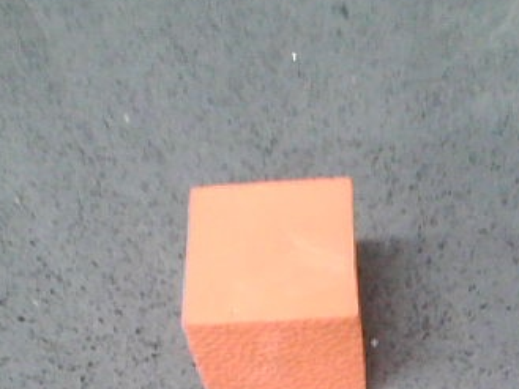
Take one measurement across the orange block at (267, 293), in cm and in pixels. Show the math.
Physical size ≈ 5.7 cm
Opposite edges: (184, 299), (357, 287)
Size in pixels = √((357 - 184)² + (299 - 287)²) = 173 px
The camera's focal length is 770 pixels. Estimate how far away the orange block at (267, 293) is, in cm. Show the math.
Distance from the camera = focal length · physical size / size in pixels = 770 · 5.7 / 173 = 25.4 cm
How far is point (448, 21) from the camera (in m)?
0.429
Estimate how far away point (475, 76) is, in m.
0.400
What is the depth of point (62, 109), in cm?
41.1
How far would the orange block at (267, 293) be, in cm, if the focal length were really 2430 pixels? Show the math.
Distance from the camera = focal length · physical size / size in pixels = 2430 · 5.7 / 173 = 80.1 cm
